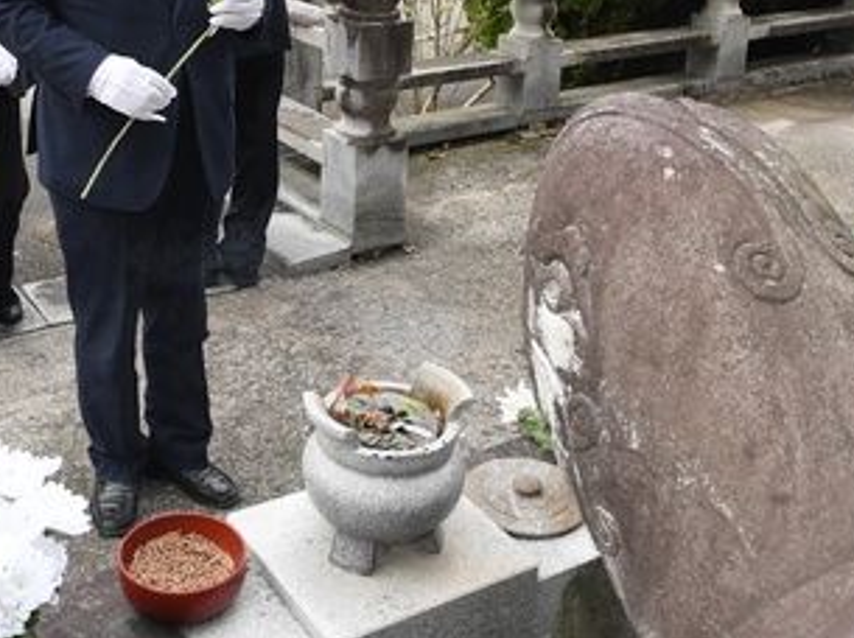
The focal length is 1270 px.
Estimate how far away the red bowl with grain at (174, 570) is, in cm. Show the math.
Endpoints: (116, 570), (248, 570)
Actual size ≈ 26.7 cm
Size in pixels = 248 - 116 = 132 px
Distance from the camera = focal length * actual size / size in pixels = 1270 * 26.7 / 132 = 256.9 cm
